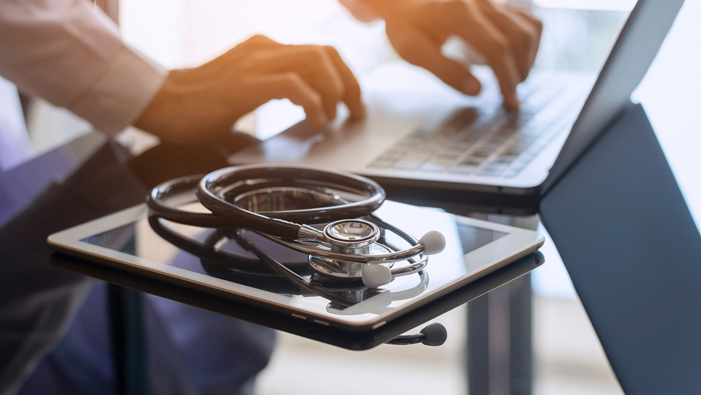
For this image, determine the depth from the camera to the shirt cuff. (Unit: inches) 30.0
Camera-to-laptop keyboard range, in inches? 27.7
